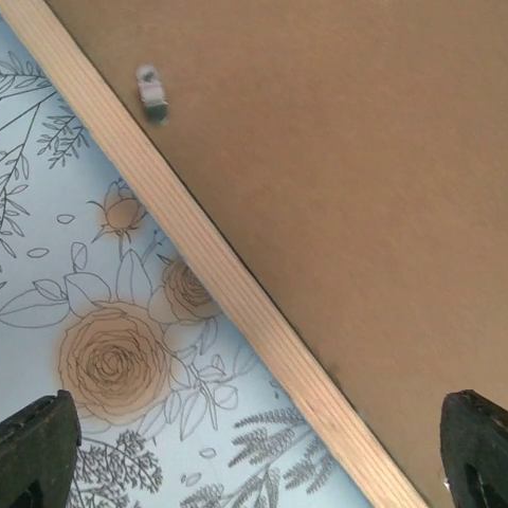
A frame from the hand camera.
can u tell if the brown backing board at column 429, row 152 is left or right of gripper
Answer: Right
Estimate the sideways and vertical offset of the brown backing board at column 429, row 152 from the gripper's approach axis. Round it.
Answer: 7 cm to the right / 3 cm up
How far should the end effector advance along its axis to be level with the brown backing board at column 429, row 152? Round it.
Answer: 10 cm
